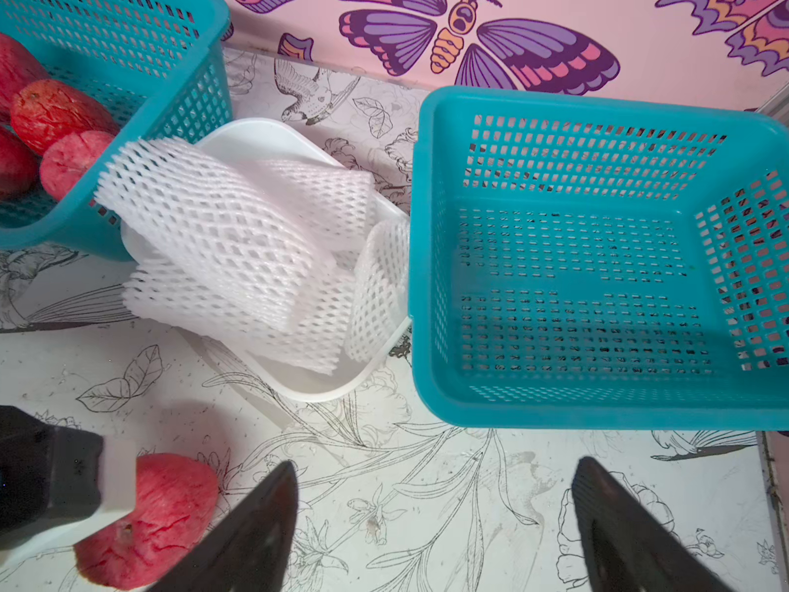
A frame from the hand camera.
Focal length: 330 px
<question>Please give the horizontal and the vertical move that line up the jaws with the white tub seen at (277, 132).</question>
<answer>6.0 inches to the left, 2.8 inches up</answer>
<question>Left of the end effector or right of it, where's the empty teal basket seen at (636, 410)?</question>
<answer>right</answer>
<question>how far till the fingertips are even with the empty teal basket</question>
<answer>about 3.6 inches</answer>
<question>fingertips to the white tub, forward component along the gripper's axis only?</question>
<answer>about 11.0 inches</answer>
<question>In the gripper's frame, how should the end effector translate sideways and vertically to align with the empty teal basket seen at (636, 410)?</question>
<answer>4.8 inches to the right, 2.6 inches down</answer>
